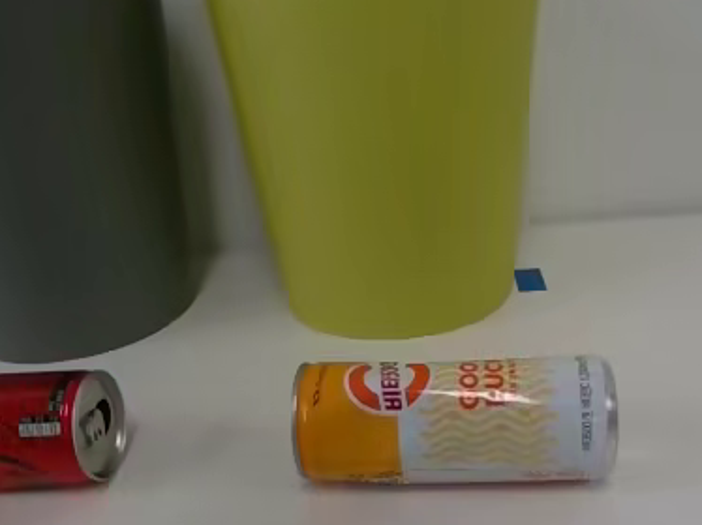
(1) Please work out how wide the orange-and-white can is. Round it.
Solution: 2 in
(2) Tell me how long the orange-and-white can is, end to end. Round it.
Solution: 5 in
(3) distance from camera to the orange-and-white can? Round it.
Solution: 12 in
